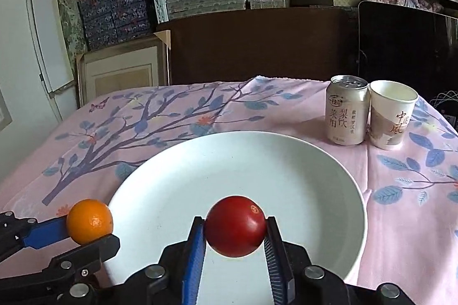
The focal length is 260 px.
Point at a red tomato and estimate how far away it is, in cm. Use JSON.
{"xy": [234, 226], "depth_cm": 10.6}
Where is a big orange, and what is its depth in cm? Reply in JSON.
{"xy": [89, 222], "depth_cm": 14.9}
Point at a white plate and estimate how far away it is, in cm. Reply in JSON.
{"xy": [299, 185], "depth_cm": 28.0}
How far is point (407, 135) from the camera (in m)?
0.330
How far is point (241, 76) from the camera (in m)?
1.124
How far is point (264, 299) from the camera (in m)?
0.180
